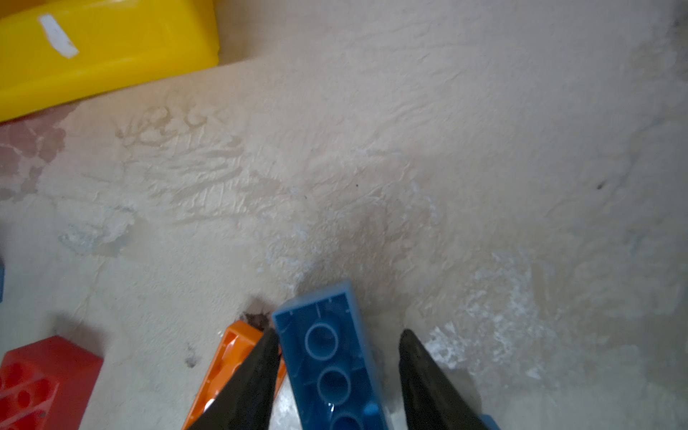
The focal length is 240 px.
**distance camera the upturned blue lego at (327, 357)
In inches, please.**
The depth is 3.8 inches.

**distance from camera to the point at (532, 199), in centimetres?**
Around 11.6 centimetres.

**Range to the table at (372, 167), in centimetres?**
It's roughly 12.4 centimetres from the lens.

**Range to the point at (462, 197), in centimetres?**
About 11.9 centimetres from the camera.

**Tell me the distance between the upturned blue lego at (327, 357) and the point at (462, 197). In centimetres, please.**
They're about 9.2 centimetres apart.

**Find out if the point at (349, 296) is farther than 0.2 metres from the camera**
no

